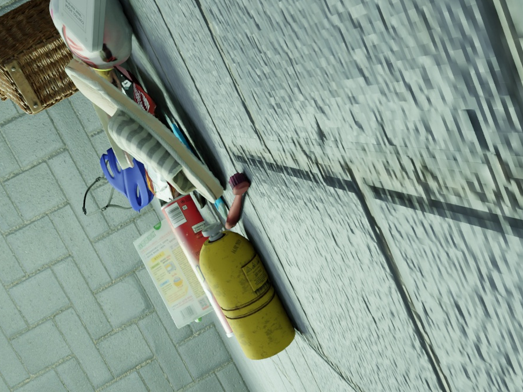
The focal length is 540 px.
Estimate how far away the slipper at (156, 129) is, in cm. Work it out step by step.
Edge pixels: (65, 70), (223, 194)
Physical size across the line of sight ≈ 24.9 cm
Apparent size = √((223 − 65)² + (194 − 70)²) = 201 px
Distance = focal length × physical size / apparent size = 540 × 24.9 / 201 = 66.9 cm
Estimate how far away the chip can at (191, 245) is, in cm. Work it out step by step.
Edge pixels: (167, 203), (233, 335)
Physical size across the line of sight ≈ 22.1 cm
Apparent size = √((233 − 167)² + (335 − 203)²) = 148 px
Distance = focal length × physical size / apparent size = 540 × 22.1 / 148 = 80.6 cm
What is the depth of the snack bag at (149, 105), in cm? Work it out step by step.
Edge pixels: (130, 73), (165, 202)
Physical size across the line of sight ≈ 20.7 cm
Apparent size = √((165 − 130)² + (202 − 73)²) = 134 px
Distance = focal length × physical size / apparent size = 540 × 20.7 / 134 = 83.4 cm
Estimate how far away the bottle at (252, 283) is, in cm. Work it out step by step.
Edge pixels: (210, 224), (275, 355)
Physical size across the line of sight ≈ 17.6 cm
Apparent size = √((275 − 210)² + (355 − 224)²) = 146 px
Distance = focal length × physical size / apparent size = 540 × 17.6 / 146 = 65.1 cm
